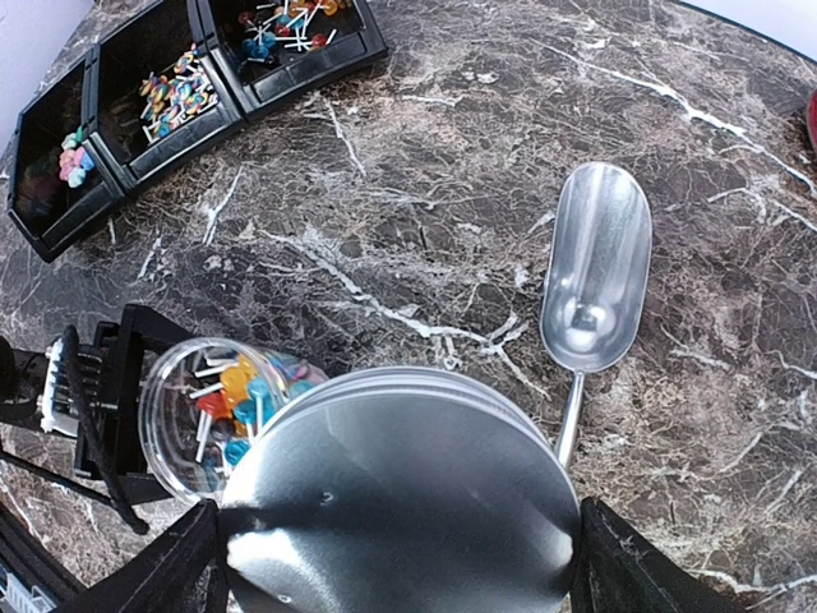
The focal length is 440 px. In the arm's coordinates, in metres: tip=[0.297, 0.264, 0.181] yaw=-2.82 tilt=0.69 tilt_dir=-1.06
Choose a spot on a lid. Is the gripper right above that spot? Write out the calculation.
Lid: at (396, 492)
Where the gripper would land: (398, 529)
Error right in the picture: about 0.001 m
Error up in the picture: about 0.011 m
Picture right, in the arm's axes = (cos(yaw), sin(yaw)) = (cos(-2.82), sin(-2.82)) = (-0.949, -0.316)
Picture up, in the arm's axes = (-sin(yaw), cos(yaw)) = (0.316, -0.949)
Move = error right * picture right + error up * picture up = 0.001 * (-0.949, -0.316) + 0.011 * (0.316, -0.949) = (0.003, -0.011) m
Goal = tip + move = (0.297, 0.264) + (0.003, -0.011) = (0.300, 0.253) m
Length of the move = sqrt(0.003^2 + (-0.011)^2) = 0.011 m
Lined up (within 0.02 m)? 0.011 < 0.02, so yes
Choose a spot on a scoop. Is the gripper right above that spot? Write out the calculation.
Scoop: at (598, 275)
Where the gripper would land: (398, 529)
Error right in the picture: about 0.087 m
Error up in the picture: about 0.093 m
Picture right, in the arm's axes = (cos(yaw), sin(yaw)) = (cos(-2.82), sin(-2.82)) = (-0.949, -0.316)
Picture up, in the arm's axes = (-sin(yaw), cos(yaw)) = (0.316, -0.949)
Move = error right * picture right + error up * picture up = 0.087 * (-0.949, -0.316) + 0.093 * (0.316, -0.949) = (-0.053, -0.116) m
Goal = tip + move = (0.297, 0.264) + (-0.053, -0.116) = (0.244, 0.148) m
Length of the move = sqrt((-0.053)^2 + (-0.116)^2) = 0.128 m
Lined up (within 0.02 m)? 0.128 >= 0.02, so no
